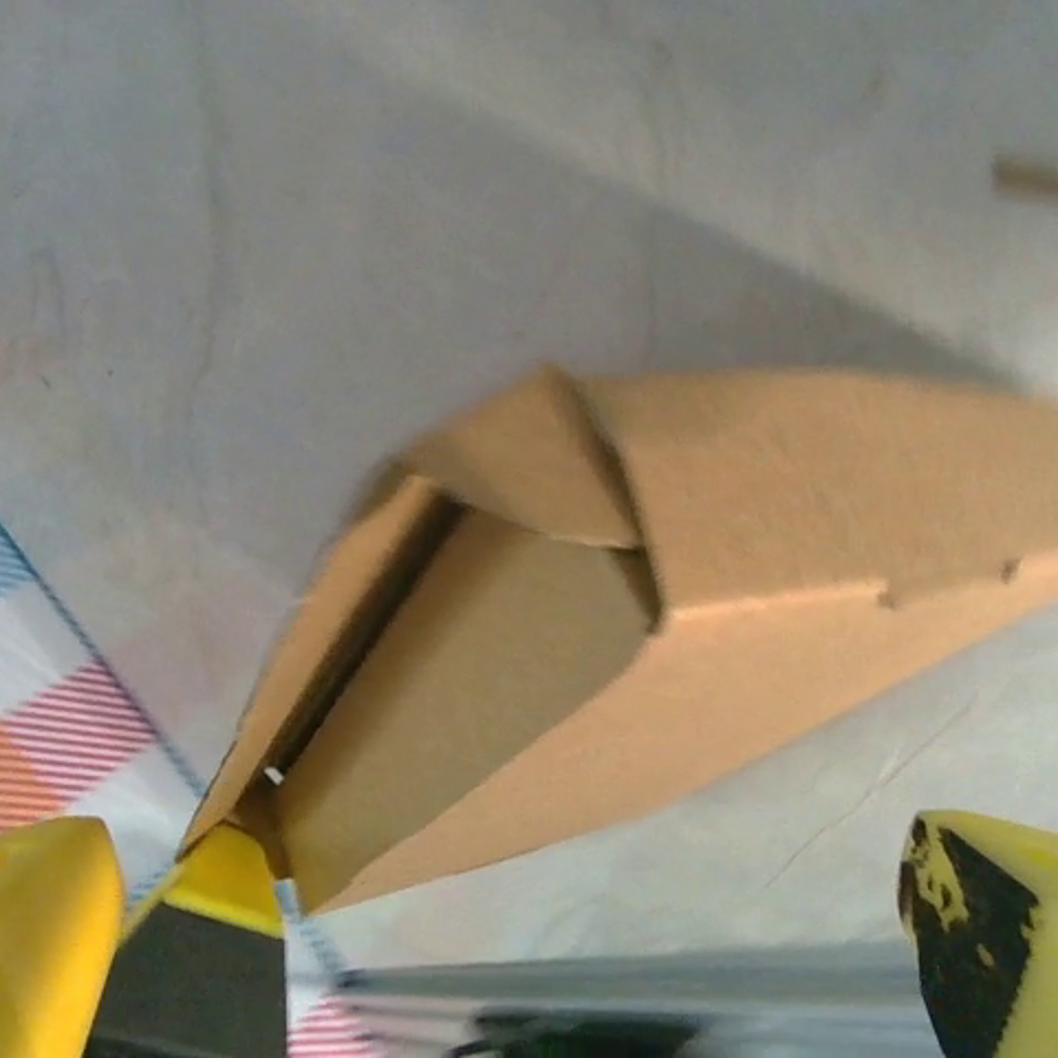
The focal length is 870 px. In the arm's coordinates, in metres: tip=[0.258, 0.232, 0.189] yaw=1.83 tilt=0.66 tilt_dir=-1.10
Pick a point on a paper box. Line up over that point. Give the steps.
Paper box: pixel (746, 552)
Where the gripper would land: (700, 633)
Gap right in the image: about 0.000 m
Gap up in the image: about 0.006 m
Image right, in the arm's axes = (cos(yaw), sin(yaw)) = (cos(1.83), sin(1.83)) = (-0.256, 0.967)
Image up, in the arm's axes = (-sin(yaw), cos(yaw)) = (-0.967, -0.256)
Move = gap right * image right + gap up * image up = 0.000 * (-0.256, 0.967) + 0.006 * (-0.967, -0.256) = (-0.006, -0.002) m
Goal = tip + move = (0.258, 0.232) + (-0.006, -0.002) = (0.252, 0.230) m
Distance to move = sqrt((-0.006)^2 + (-0.002)^2) = 0.006 m
Lined up before moving (within 0.02 m)? 0.006 < 0.02, so yes
